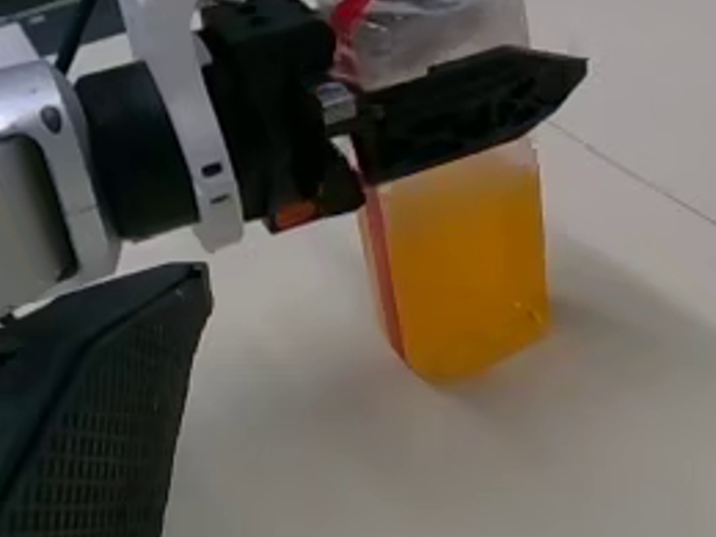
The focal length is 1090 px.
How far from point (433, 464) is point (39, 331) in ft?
0.862

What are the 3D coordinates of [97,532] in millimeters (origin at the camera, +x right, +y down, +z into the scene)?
(-17, 18, 77)

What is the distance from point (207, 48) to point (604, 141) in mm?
249

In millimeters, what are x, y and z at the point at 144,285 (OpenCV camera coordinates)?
(-18, 1, 93)

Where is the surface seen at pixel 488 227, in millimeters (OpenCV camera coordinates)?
(42, -13, 347)

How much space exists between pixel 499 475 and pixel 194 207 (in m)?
0.119

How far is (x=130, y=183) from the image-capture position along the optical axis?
28.6 cm

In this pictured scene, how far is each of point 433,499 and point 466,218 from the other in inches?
3.38

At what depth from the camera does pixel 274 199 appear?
304mm

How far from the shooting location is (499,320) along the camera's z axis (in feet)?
1.206

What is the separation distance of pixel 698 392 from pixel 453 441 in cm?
7.9

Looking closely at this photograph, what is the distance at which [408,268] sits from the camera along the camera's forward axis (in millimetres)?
344

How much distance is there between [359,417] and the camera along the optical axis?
355 mm

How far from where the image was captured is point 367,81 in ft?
0.984

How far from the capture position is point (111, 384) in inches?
3.12

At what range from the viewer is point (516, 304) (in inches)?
14.47

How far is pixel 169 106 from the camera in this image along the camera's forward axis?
27.7 cm

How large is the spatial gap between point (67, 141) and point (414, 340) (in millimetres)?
135
